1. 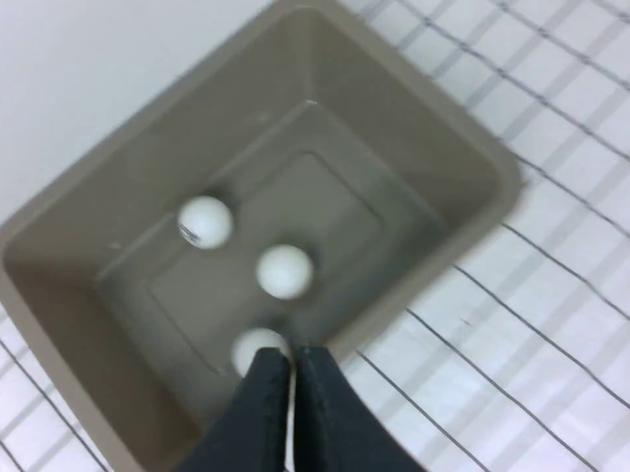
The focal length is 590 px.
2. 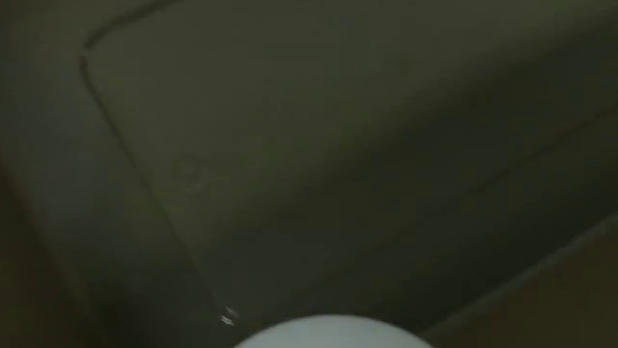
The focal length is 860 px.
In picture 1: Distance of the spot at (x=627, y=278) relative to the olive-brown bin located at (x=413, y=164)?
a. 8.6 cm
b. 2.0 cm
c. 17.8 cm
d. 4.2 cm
c
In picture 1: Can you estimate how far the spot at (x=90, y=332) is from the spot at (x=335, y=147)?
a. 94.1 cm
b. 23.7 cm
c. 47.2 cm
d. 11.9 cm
b
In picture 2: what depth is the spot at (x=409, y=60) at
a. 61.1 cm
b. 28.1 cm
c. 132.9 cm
b
